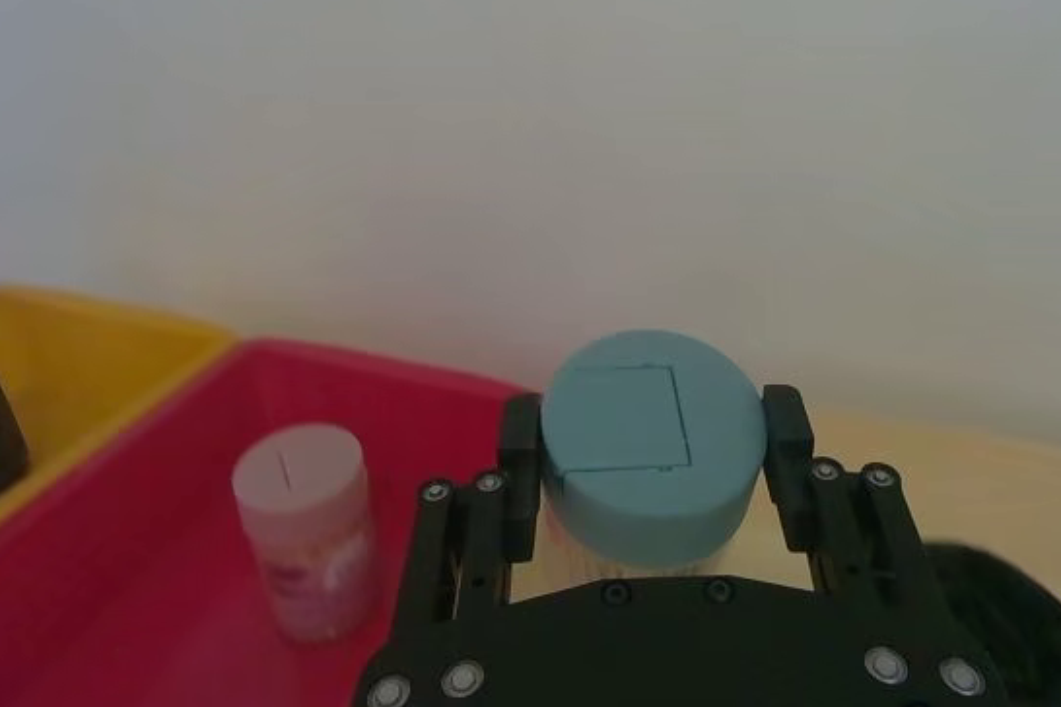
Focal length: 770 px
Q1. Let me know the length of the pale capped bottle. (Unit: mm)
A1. 92

